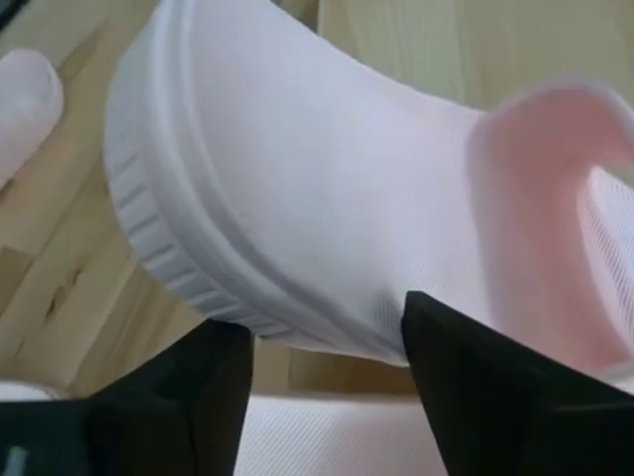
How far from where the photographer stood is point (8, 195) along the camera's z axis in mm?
400

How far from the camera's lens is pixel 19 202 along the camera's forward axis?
395mm

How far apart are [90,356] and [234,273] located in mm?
310

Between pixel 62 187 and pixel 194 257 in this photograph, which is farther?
pixel 62 187

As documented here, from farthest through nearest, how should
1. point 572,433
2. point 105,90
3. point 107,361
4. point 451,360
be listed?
point 105,90 → point 107,361 → point 451,360 → point 572,433

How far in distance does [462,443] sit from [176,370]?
53 mm

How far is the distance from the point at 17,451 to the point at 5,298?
0.406 meters

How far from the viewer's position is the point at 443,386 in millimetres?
86

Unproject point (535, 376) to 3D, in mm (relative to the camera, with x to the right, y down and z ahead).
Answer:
(33, 21, 67)

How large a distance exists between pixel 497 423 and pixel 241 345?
47 mm

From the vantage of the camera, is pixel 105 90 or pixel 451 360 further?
pixel 105 90

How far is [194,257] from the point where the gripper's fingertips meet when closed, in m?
0.040

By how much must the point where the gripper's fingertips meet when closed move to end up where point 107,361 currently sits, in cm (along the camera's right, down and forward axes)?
(-17.4, 8.0, 22.5)

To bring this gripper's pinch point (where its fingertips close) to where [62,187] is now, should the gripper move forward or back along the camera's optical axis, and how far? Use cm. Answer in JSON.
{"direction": "forward", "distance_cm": 29.3}

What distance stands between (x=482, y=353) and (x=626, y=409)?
0.095 ft

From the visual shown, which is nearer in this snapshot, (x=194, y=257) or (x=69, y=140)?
(x=194, y=257)

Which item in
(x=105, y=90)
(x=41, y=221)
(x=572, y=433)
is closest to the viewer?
(x=572, y=433)

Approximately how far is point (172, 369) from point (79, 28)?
1.847ft

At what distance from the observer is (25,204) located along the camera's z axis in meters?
0.395

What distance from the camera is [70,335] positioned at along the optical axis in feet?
1.128

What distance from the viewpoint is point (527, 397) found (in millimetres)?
62

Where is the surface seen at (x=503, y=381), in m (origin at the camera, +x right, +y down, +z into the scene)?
(0.029, 0.022, 0.067)

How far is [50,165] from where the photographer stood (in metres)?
0.412

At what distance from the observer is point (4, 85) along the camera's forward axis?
1.317ft

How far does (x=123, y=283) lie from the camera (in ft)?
1.185

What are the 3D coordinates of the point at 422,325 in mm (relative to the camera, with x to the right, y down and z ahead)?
(23, 19, 95)

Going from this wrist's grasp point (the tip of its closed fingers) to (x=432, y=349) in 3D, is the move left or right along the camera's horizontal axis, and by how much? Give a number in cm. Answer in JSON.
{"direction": "right", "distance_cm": 1.9}
